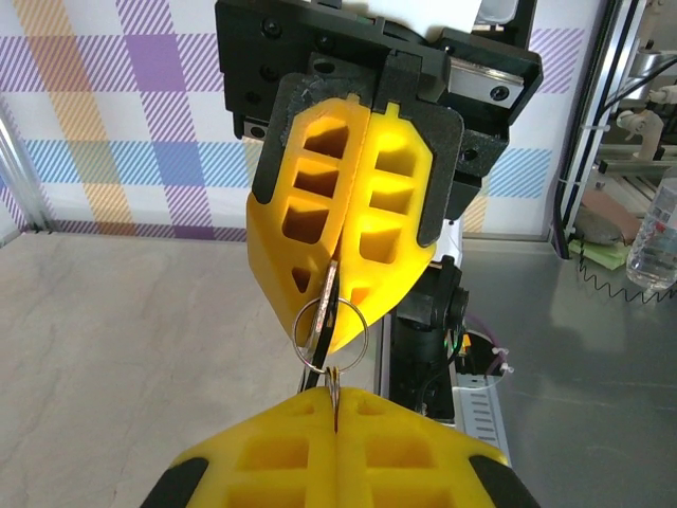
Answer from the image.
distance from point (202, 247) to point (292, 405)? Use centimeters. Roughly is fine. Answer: 71 cm
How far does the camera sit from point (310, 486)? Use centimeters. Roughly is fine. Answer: 6 cm
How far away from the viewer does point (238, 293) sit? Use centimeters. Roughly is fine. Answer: 64 cm
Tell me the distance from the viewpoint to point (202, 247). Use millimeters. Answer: 754 mm
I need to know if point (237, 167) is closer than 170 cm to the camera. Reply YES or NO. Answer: YES
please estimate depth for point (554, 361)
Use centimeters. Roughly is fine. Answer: 51 cm
